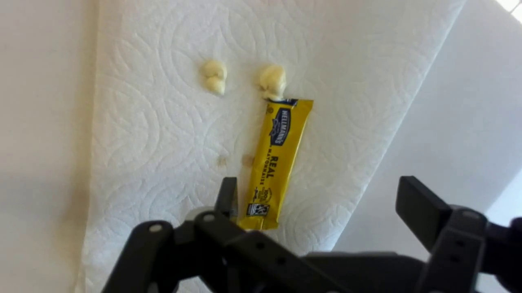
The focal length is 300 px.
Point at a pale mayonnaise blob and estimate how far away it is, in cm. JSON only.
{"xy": [272, 79], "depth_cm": 15.3}
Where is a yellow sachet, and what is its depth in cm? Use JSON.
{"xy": [271, 170], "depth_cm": 18.1}
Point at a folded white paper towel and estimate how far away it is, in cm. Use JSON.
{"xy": [143, 122], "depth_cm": 16.3}
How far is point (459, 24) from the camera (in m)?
0.182
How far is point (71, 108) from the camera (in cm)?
15.7
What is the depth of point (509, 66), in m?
0.204
